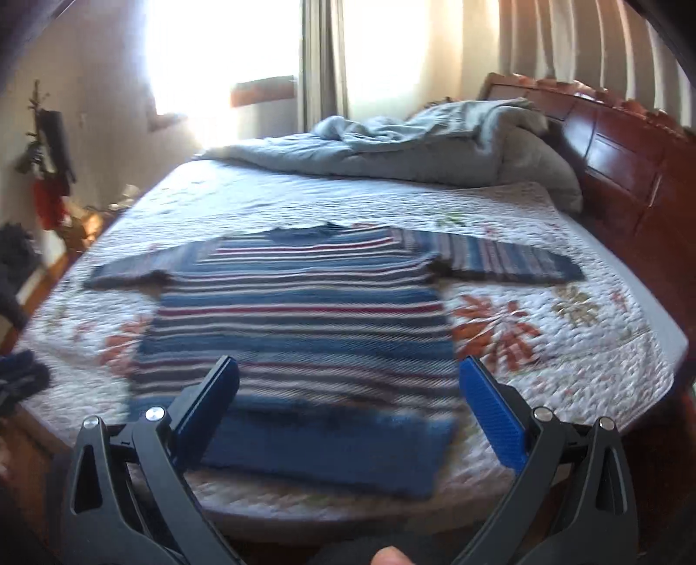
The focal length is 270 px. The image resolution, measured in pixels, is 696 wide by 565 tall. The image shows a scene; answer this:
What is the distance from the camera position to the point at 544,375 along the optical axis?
28.2cm

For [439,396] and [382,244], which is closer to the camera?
[439,396]

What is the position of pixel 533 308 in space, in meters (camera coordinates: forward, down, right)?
(0.373, 0.035, 0.307)

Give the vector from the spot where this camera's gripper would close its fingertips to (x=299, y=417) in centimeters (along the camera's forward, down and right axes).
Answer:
(13.6, 10.5, -5.7)

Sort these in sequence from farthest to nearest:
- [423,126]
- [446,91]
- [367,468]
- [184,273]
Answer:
[446,91] > [423,126] > [184,273] > [367,468]

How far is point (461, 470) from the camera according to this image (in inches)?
8.14

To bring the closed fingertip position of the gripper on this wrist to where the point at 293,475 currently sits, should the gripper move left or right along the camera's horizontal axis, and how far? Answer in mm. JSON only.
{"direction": "left", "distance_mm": 59}

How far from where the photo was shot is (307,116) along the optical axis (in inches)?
70.23

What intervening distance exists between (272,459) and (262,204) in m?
0.779

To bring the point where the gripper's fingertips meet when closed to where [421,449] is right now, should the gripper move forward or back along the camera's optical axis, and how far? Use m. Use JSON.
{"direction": "forward", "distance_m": 0.101}

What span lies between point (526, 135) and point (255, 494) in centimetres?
131.3

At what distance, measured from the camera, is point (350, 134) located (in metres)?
1.039

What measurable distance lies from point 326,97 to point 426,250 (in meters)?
1.917

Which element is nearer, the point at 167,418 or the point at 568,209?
the point at 167,418

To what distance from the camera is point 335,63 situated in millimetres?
1545

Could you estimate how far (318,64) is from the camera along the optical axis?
4.996ft

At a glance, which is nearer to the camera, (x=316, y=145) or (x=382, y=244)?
(x=382, y=244)

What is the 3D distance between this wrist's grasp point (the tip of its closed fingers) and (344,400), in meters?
0.175

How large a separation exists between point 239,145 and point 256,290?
128.2cm

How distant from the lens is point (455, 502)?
18.6 centimetres

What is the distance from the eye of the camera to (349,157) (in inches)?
40.17

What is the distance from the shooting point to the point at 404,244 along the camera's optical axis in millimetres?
511

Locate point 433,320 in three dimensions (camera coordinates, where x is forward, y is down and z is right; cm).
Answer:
(36.2, 4.7, 11.7)

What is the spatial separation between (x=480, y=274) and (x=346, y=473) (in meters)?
0.387

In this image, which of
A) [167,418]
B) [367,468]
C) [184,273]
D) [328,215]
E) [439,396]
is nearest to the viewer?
[167,418]

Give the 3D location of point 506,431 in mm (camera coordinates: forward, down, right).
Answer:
(74, 52, 56)

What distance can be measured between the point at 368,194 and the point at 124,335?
752 millimetres
